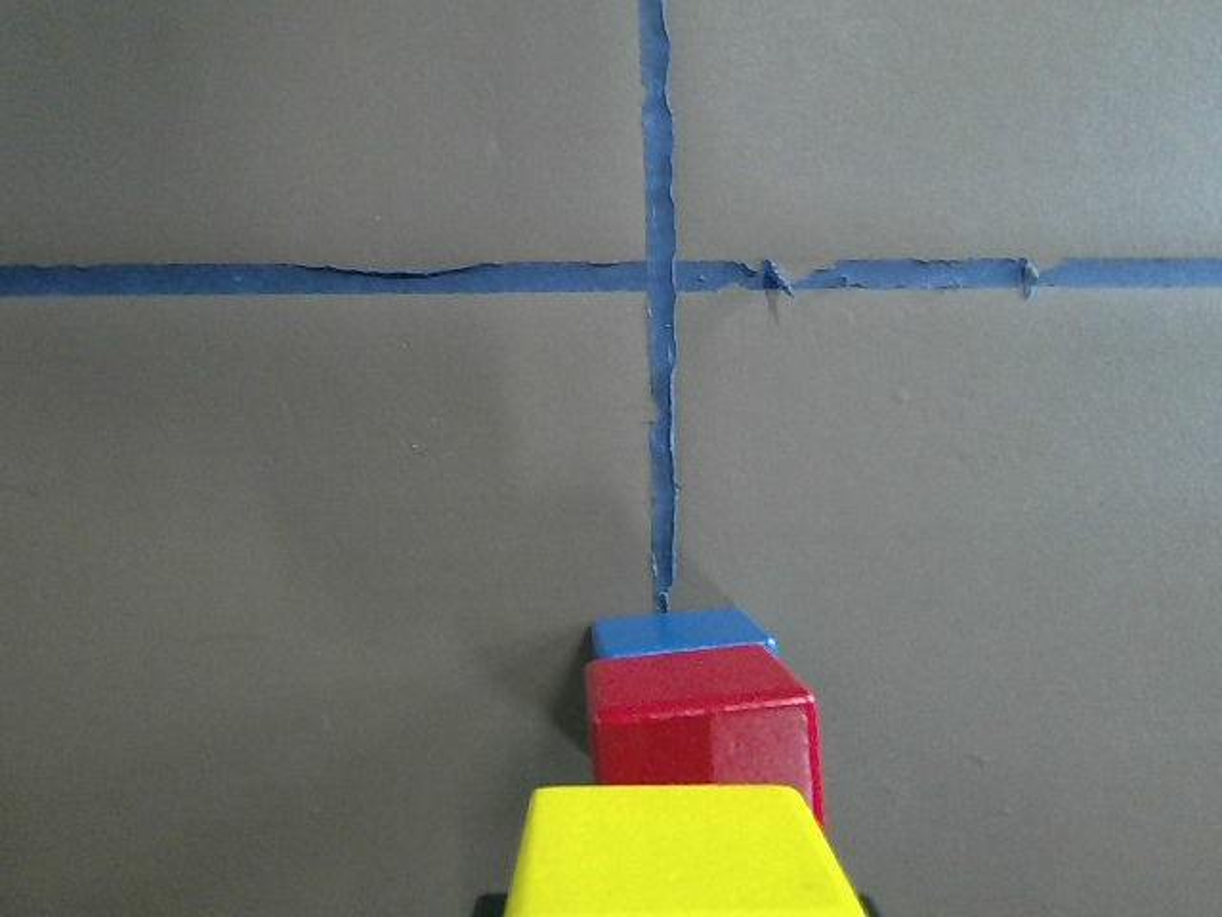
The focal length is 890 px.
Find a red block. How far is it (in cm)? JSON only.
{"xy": [728, 715], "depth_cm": 20.5}
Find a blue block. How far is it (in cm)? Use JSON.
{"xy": [646, 629], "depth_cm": 27.2}
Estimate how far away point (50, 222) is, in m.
0.27
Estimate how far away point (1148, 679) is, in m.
0.31
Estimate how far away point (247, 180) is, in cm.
27.9
